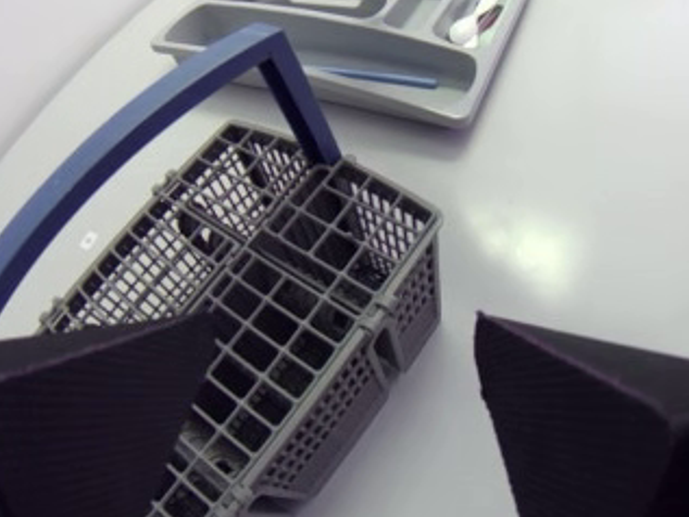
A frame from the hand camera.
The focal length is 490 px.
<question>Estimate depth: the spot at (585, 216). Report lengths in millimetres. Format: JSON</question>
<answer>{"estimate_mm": 338}</answer>
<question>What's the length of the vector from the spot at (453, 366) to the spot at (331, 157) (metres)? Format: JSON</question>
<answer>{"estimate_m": 0.155}</answer>
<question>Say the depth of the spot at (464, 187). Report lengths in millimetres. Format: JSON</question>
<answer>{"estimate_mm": 372}</answer>
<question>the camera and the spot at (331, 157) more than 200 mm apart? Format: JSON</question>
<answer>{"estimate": true}</answer>
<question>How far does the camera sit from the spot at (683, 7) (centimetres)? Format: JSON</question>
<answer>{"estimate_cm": 44.0}</answer>
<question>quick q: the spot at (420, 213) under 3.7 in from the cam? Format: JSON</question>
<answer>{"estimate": false}</answer>
